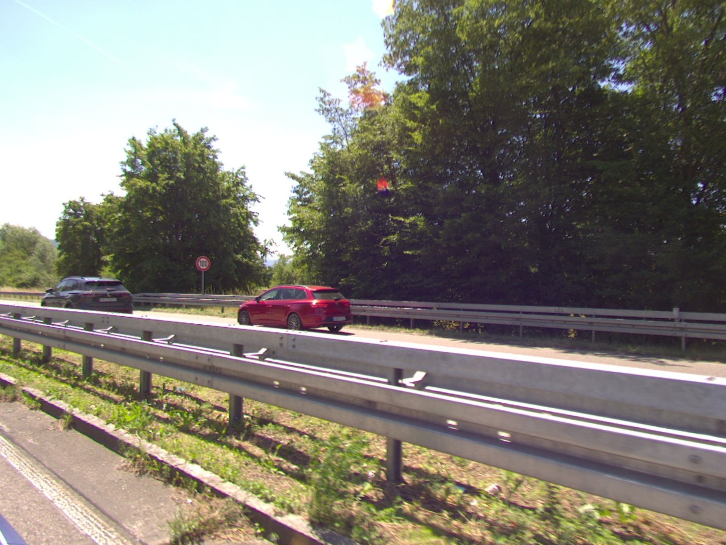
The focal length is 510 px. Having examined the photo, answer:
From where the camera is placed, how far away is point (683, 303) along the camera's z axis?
1277 centimetres

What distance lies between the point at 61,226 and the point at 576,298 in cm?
4640

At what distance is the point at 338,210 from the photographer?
68.9ft

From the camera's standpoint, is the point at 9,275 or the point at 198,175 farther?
the point at 9,275

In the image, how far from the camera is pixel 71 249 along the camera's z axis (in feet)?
155

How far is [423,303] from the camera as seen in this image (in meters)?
18.5

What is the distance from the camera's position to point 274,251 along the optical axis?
41264 millimetres

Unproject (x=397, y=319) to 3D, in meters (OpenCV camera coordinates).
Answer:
(0.96, 1.24, 13.78)

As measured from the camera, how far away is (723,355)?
11.5m

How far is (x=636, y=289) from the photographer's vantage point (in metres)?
13.5

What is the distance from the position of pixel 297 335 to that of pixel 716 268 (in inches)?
451

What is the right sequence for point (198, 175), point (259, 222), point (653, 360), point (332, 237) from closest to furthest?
point (653, 360) → point (332, 237) → point (198, 175) → point (259, 222)

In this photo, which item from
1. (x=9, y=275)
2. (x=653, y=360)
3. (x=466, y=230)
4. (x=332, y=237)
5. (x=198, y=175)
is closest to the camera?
(x=653, y=360)

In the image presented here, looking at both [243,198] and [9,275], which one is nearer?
[243,198]

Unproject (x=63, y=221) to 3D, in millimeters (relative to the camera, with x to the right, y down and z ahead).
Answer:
(-27084, -4565, 48030)

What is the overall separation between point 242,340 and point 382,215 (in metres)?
8.00

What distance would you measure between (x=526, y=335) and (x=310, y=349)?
25.7 feet

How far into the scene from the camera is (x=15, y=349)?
10.5m

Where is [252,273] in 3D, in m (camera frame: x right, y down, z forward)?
(-8.06, 0.04, 38.11)

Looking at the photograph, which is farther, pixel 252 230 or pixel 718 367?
pixel 252 230

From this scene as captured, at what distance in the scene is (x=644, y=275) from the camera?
15087 millimetres

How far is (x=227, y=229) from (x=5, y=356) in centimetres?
2476

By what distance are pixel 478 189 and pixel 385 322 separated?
20.5 feet
